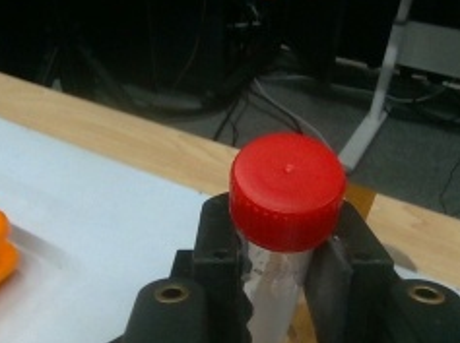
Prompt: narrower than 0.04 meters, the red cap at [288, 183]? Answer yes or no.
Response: Yes.

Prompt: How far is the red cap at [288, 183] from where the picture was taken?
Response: I'd say 7.3 centimeters.

